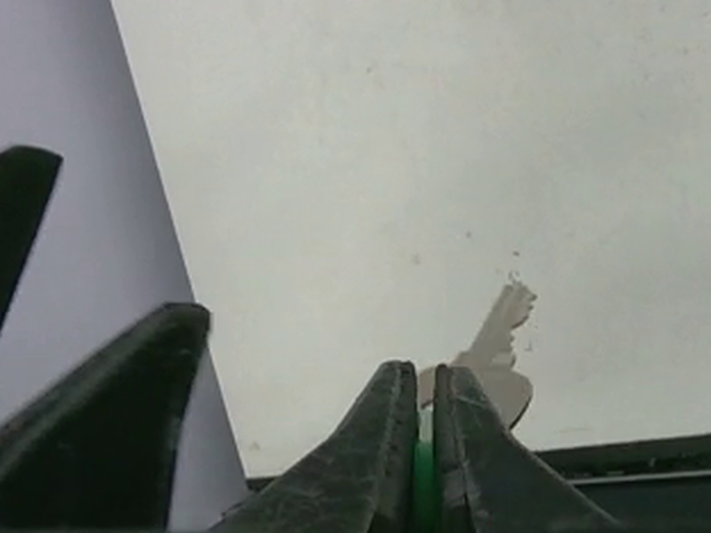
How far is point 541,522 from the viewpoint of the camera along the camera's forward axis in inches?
3.21

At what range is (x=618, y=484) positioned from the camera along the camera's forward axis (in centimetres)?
51.4

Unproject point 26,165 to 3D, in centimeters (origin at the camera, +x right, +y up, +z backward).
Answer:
(-8.6, 2.7, -24.6)

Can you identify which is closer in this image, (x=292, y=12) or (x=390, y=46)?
(x=390, y=46)

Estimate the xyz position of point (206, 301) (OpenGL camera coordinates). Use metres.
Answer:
(-0.131, -0.031, -0.813)

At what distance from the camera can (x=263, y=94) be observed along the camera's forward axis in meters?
0.699

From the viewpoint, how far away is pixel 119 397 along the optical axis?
0.614 ft

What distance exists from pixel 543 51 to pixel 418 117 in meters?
0.107

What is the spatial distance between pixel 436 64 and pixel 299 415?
1.047 feet

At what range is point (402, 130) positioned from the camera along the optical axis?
59.3 centimetres

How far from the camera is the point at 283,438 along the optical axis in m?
0.762

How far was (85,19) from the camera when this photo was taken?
0.849 m

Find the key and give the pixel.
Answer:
(493, 356)

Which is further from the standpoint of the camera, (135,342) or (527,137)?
(527,137)

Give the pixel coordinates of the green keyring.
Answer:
(427, 470)

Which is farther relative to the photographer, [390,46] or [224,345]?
[224,345]

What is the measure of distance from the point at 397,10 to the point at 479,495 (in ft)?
1.720

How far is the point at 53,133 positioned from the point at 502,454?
773 mm

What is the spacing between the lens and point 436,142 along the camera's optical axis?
573mm
